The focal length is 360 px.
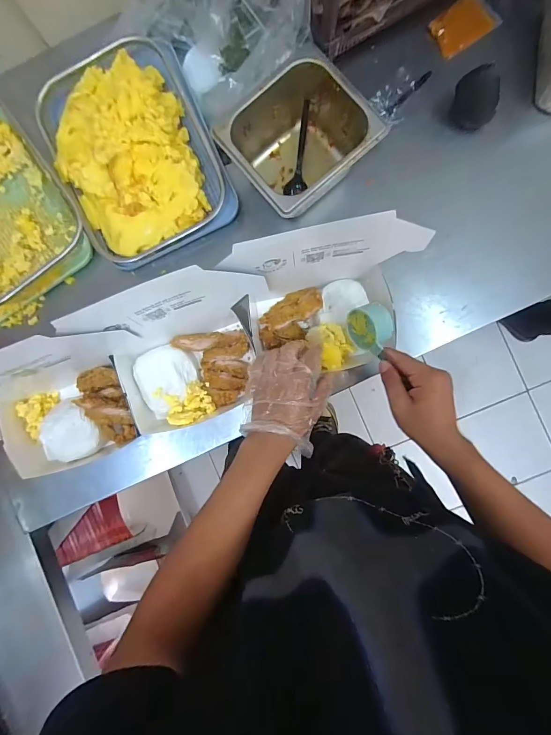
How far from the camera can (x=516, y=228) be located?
1.845ft

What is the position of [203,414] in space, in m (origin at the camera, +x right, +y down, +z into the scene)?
(-0.104, 0.067, 0.512)

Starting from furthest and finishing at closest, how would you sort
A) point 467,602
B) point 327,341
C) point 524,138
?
1. point 524,138
2. point 327,341
3. point 467,602

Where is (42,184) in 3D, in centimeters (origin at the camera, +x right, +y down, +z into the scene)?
(-35.3, -27.6, 54.1)

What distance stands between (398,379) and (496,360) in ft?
3.484

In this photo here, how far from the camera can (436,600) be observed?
0.259 m

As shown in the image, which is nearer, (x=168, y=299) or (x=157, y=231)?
(x=168, y=299)

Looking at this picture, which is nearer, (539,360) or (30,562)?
(30,562)

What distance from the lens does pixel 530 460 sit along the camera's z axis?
1.259 metres

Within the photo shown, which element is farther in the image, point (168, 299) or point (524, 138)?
point (524, 138)

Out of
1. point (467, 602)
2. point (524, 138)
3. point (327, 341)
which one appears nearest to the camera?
point (467, 602)

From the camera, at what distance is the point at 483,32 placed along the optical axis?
510 millimetres

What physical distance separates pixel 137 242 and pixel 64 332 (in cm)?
18.4

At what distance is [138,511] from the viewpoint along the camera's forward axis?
3.829ft

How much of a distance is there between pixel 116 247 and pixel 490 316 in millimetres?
567

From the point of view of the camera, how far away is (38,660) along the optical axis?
0.560 meters

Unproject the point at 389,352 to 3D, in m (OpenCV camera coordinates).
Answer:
(0.139, -0.019, 0.435)

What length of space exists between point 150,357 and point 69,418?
140mm

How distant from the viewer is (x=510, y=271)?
0.560 metres

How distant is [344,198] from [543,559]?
52.4 cm

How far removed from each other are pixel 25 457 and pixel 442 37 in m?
0.851

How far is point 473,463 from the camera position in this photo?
38.8 cm

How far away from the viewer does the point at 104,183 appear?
493 millimetres
